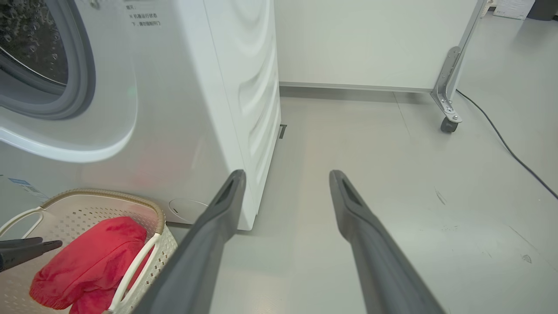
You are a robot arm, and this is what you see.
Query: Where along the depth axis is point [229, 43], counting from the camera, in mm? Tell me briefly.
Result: Along the camera's viewing axis, point [229, 43] is 295mm out.
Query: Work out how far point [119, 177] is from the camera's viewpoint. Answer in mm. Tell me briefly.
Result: The camera is separated from point [119, 177] by 382mm.
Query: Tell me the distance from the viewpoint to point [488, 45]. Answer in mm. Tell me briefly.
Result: Point [488, 45] lies at roughly 1371mm from the camera.
